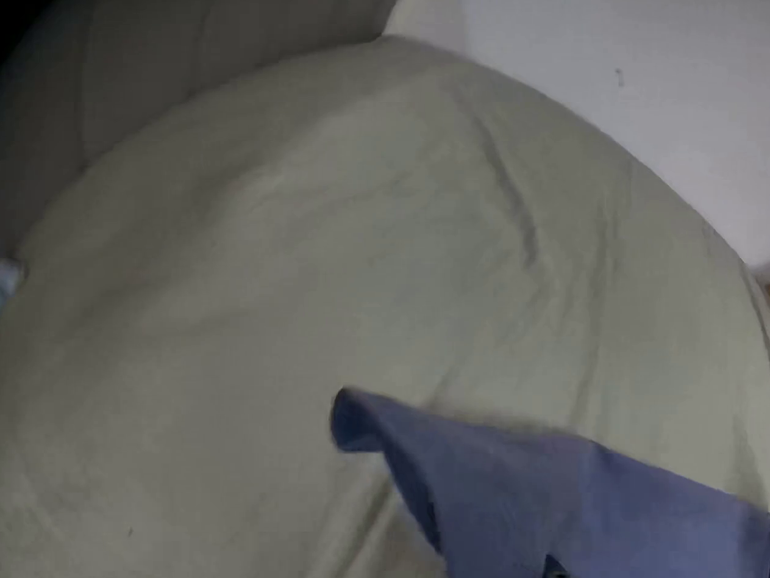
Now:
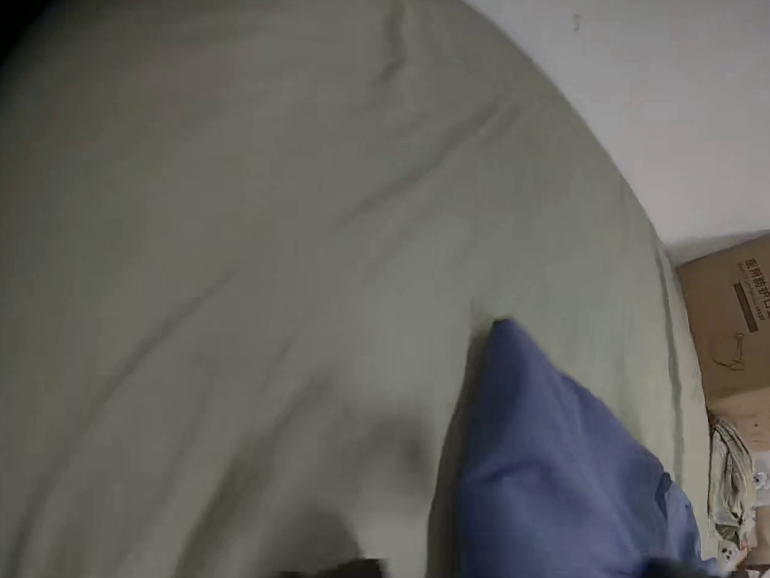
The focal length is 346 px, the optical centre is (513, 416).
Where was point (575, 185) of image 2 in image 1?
[674, 273]
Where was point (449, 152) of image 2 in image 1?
[594, 319]
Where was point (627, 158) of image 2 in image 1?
[699, 197]
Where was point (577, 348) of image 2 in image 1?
[708, 448]
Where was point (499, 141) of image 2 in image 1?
[616, 274]
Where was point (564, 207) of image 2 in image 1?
[675, 310]
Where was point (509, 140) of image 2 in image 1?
[621, 265]
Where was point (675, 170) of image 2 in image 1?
[744, 197]
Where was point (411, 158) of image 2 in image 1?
[577, 346]
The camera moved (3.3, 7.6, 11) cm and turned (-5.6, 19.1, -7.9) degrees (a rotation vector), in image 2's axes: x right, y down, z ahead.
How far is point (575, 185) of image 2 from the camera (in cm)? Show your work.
Same point in image 1: (674, 273)
Lens distortion: too large to triangulate
Depth: about 42.1 cm
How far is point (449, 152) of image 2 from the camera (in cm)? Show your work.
Same point in image 1: (594, 319)
Lens distortion: too large to triangulate
Depth: about 20.6 cm
